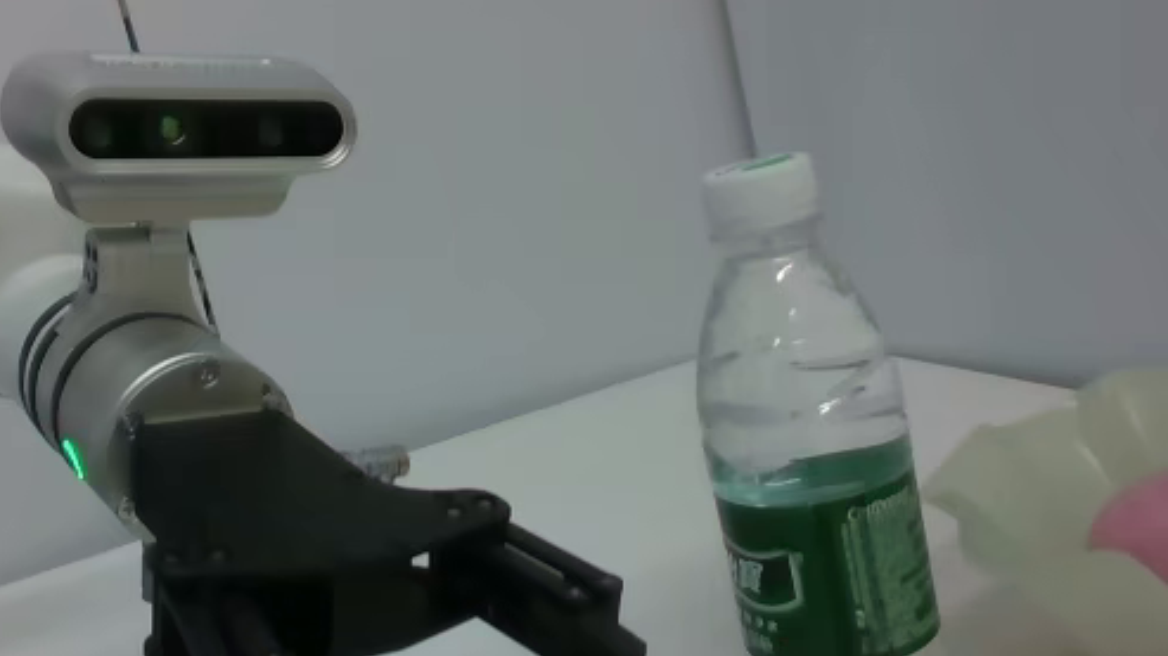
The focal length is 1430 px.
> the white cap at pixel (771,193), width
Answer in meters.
roughly 0.020 m
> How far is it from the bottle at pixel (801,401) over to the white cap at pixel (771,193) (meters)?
0.060 m
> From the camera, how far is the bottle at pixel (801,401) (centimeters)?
Looks like 41.3 cm.
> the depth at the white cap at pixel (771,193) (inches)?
Maybe 16.1 in.
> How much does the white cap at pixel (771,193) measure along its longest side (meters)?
It comes to about 0.031 m.
